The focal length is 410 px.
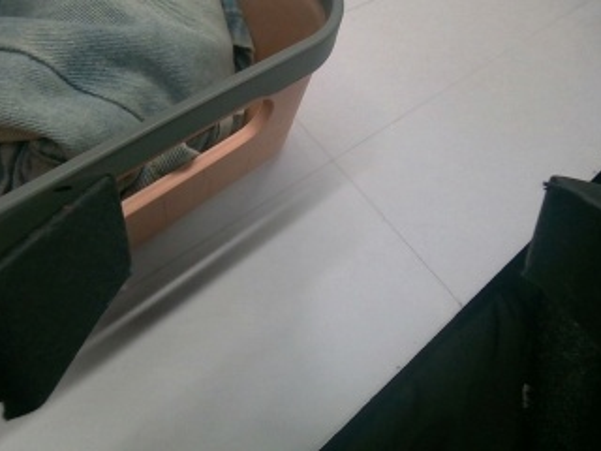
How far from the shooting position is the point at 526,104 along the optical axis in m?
0.29

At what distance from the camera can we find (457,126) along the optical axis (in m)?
0.27

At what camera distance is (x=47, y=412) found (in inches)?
6.33

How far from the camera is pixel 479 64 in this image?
29.8 centimetres

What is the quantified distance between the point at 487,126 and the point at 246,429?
0.771ft

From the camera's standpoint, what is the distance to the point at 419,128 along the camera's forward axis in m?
0.26

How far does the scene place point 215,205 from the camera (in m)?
0.21

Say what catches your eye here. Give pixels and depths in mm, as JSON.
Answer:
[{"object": "denim cloth", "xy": [44, 57], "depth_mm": 129}]

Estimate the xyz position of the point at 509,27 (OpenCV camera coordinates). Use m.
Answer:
(0.168, -0.159, 0.324)

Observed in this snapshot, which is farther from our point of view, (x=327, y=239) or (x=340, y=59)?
(x=340, y=59)

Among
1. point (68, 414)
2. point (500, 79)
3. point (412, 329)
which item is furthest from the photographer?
point (500, 79)

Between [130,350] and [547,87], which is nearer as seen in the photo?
[130,350]

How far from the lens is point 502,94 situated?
28.9cm

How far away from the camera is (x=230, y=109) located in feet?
0.46

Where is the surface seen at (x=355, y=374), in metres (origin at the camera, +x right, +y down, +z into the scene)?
(0.026, 0.069, 0.188)

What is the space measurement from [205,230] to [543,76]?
27.8 cm

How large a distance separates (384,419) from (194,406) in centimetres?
8.4

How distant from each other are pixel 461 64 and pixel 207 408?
27.7 cm
